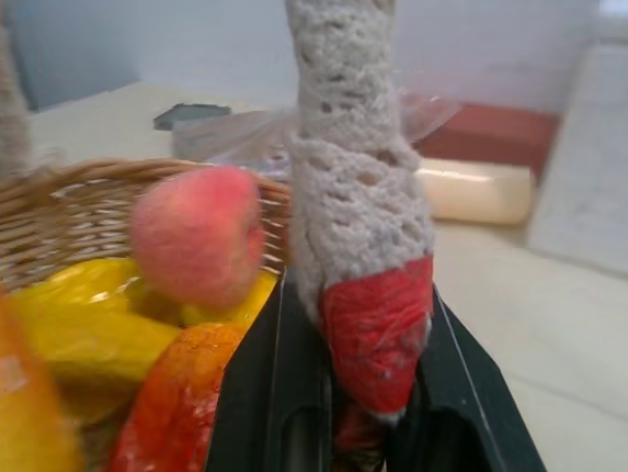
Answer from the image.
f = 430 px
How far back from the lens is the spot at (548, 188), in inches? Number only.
13.4
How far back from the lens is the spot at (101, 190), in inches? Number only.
9.2
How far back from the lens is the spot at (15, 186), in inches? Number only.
8.1
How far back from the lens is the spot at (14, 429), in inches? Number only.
4.9
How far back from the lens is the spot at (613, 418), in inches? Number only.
8.9
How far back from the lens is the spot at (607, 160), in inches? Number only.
12.3
